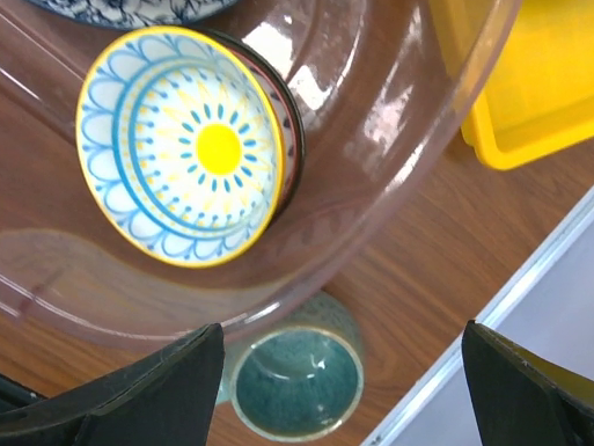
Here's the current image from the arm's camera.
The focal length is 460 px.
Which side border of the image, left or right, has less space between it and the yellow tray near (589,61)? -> Right.
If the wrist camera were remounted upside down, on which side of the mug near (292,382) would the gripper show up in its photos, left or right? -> Left.
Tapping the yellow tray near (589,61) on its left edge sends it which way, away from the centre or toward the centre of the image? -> Away from the centre.
